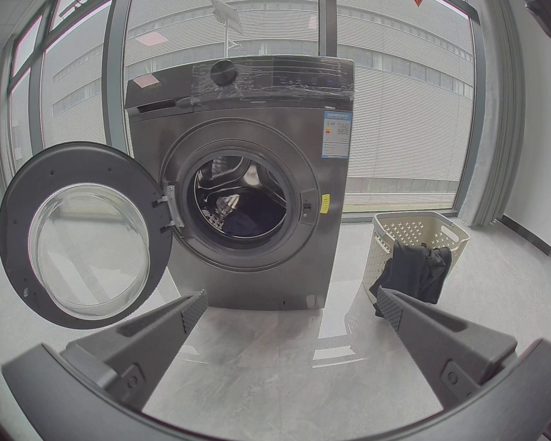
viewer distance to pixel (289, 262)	56.3 cm
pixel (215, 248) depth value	55.7 cm
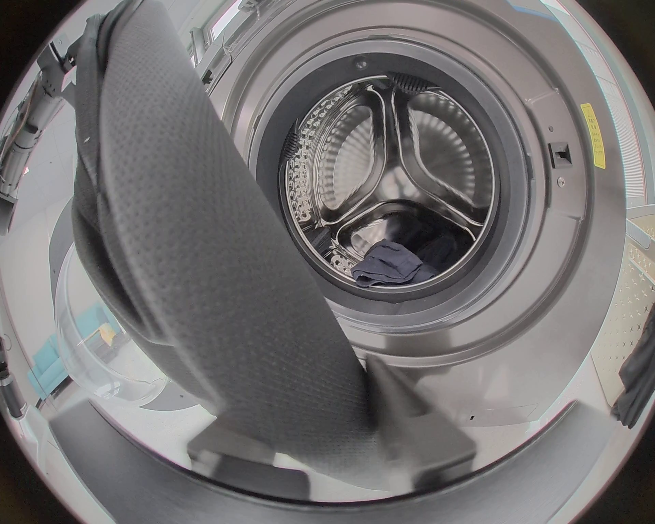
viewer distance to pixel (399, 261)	29.5 cm
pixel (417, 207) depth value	38.3 cm
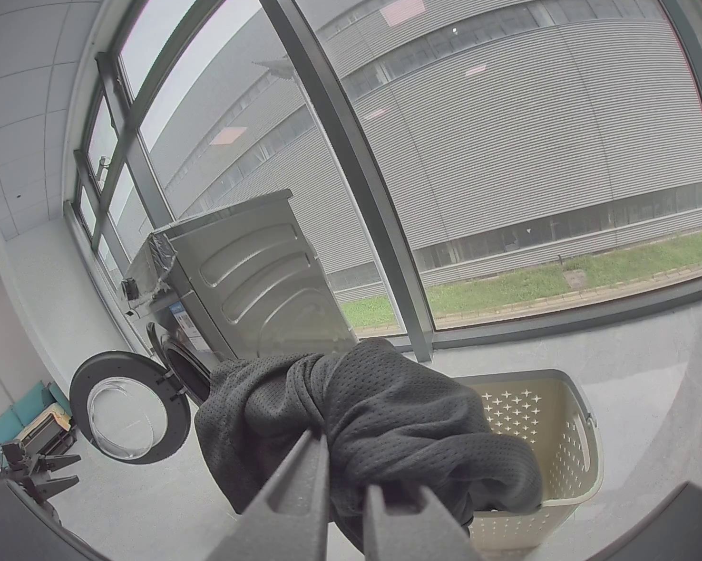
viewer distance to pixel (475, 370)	86.1 cm
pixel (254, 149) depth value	103.3 cm
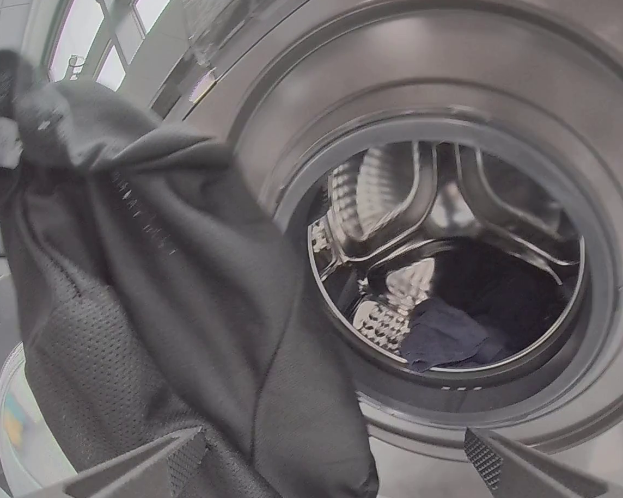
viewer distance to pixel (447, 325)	36.2 cm
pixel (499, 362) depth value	27.6 cm
